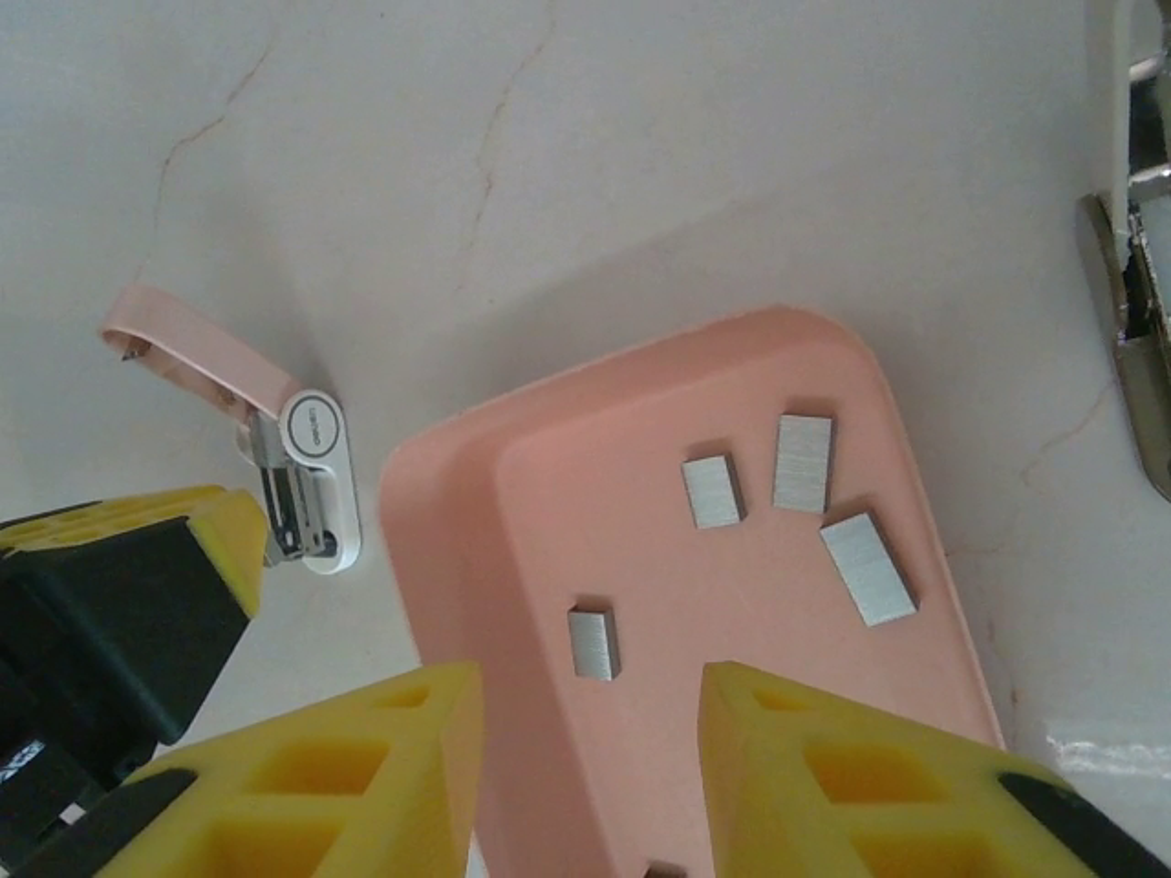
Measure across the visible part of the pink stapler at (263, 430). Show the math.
True size ≈ 10.6 cm
Endpoints: (160, 290), (356, 555)
Size in the image = √((356 − 160)² + (555 − 290)²) = 330 px
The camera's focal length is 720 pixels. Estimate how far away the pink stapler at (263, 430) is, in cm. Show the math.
Distance = focal length × true size / size in the image = 720 × 10.6 / 330 = 23.1 cm
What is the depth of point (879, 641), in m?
0.171
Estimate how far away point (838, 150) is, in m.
0.164
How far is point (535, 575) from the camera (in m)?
0.219
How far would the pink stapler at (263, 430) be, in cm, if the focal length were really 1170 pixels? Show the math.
Distance = focal length × true size / size in the image = 1170 × 10.6 / 330 = 37.6 cm
